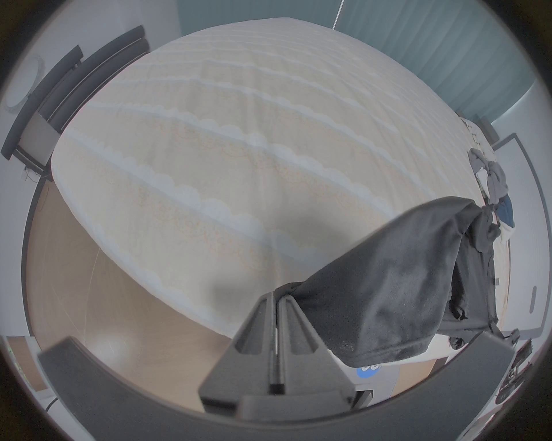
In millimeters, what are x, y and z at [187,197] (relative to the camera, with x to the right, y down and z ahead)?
(-71, -19, 109)

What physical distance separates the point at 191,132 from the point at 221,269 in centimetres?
13.5

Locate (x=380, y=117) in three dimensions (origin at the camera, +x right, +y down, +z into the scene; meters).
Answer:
(0.164, -0.160, 0.172)

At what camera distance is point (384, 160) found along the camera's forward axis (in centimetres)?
14.7

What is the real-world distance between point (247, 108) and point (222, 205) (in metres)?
0.119

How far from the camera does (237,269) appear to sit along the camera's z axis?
3.98 inches

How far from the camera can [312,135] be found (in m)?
0.141

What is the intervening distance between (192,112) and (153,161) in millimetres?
72

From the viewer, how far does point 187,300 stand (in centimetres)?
9.3

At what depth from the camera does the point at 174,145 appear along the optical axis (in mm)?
119

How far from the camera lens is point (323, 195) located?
123mm

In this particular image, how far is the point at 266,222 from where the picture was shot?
0.112 metres

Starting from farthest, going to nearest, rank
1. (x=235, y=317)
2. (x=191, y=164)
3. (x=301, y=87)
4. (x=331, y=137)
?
(x=301, y=87) > (x=331, y=137) > (x=191, y=164) > (x=235, y=317)

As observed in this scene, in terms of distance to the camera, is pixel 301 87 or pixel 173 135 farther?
pixel 301 87

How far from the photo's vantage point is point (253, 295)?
0.098m

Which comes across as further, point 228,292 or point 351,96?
point 351,96

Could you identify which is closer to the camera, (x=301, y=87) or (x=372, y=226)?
(x=372, y=226)

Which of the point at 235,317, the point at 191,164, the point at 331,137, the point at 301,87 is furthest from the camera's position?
the point at 301,87

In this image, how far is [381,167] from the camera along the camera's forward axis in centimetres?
14.3

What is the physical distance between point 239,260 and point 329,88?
264mm

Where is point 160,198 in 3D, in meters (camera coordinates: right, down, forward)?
(-0.096, -0.018, 0.106)

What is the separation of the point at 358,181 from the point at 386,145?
0.093 metres

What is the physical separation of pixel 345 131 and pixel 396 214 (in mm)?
110
